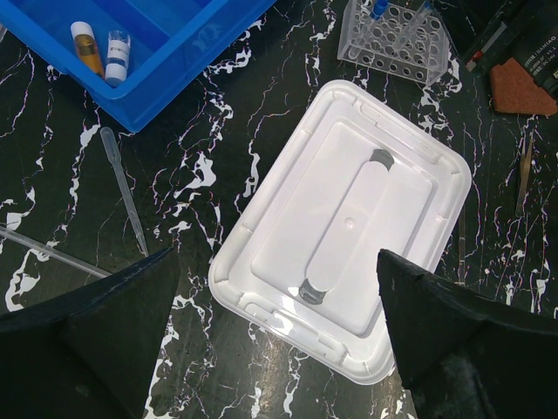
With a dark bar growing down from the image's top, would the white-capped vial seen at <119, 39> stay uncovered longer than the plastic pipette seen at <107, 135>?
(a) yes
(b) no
b
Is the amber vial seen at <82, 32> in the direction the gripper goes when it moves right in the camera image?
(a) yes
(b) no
b
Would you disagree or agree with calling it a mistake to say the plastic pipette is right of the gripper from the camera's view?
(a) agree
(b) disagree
a
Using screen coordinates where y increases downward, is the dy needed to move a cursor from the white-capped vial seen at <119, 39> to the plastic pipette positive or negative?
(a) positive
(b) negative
a
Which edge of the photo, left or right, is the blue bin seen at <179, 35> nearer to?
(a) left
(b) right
a
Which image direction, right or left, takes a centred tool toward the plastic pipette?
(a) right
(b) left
b
